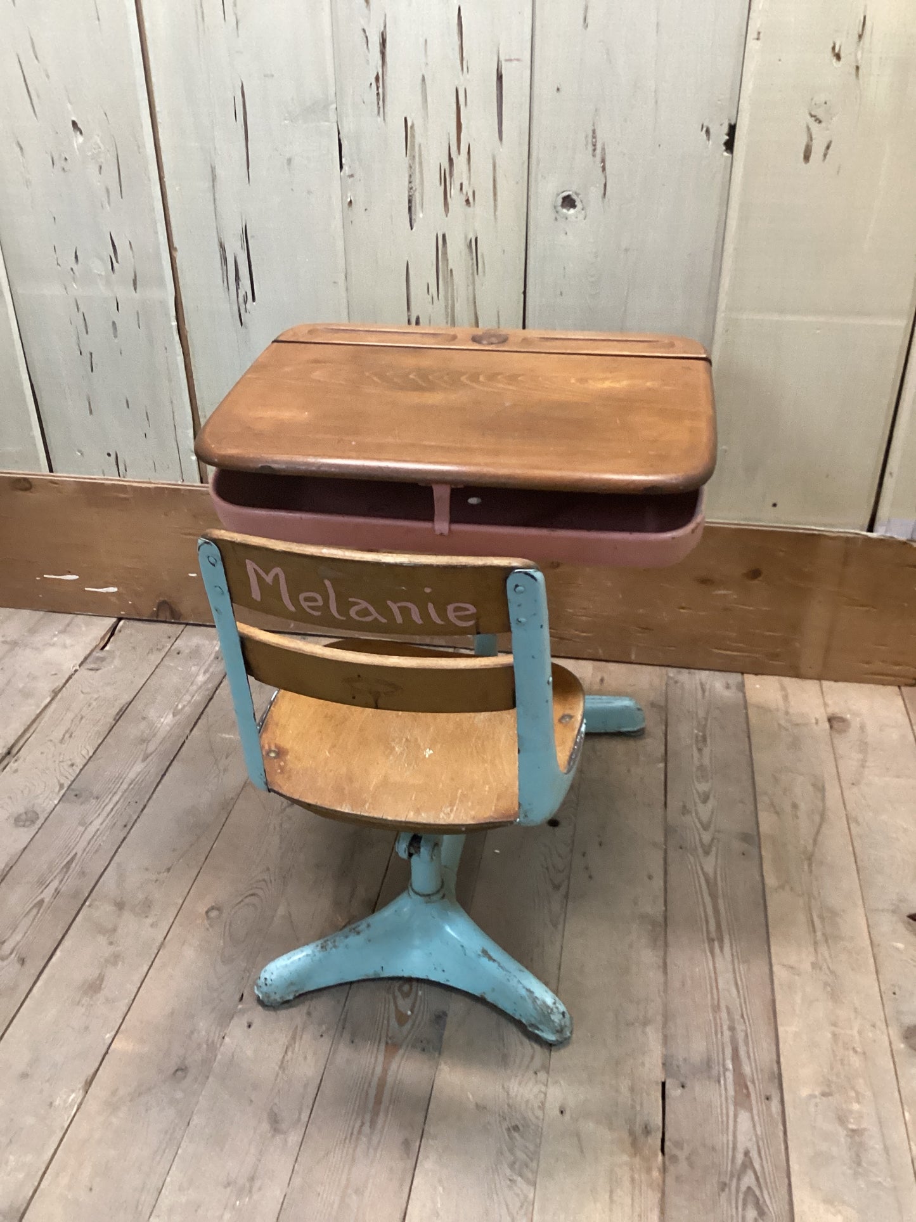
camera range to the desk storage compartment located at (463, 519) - 1.73m
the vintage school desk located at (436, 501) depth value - 1.56m
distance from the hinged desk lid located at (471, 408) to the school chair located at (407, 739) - 0.40m
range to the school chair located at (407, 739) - 1.63m
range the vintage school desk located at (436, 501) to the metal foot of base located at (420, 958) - 0.59m
